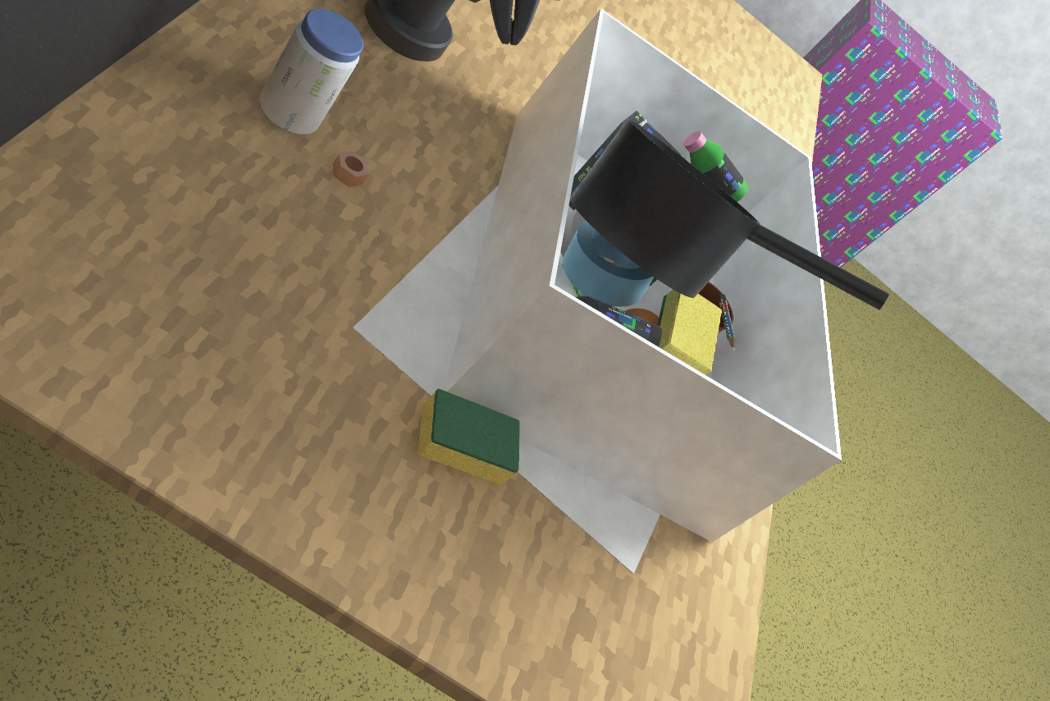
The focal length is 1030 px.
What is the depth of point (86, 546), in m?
1.812
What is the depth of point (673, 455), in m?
1.187
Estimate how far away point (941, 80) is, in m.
2.743
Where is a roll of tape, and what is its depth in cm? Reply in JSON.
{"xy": [602, 272], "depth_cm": 127.2}
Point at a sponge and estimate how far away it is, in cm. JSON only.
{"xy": [689, 329], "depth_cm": 126.8}
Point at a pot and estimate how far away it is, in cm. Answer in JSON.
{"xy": [683, 218], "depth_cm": 113.4}
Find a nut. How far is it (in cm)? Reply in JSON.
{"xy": [350, 168], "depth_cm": 130.5}
